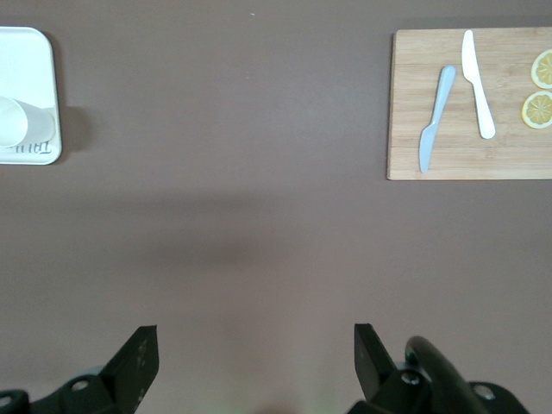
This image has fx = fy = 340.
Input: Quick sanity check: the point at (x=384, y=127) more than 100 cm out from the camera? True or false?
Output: False.
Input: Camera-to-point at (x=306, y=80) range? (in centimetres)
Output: 55.5 cm.
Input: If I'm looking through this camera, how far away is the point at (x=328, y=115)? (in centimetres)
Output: 56.4 cm.
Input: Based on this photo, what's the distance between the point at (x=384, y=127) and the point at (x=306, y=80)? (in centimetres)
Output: 15.3 cm.
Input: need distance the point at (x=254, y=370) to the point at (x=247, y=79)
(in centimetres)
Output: 53.9 cm.
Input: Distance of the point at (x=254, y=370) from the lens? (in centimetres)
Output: 64.8 cm.
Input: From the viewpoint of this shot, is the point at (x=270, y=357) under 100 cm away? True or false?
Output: True.
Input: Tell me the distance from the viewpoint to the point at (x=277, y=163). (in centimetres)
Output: 57.9 cm.
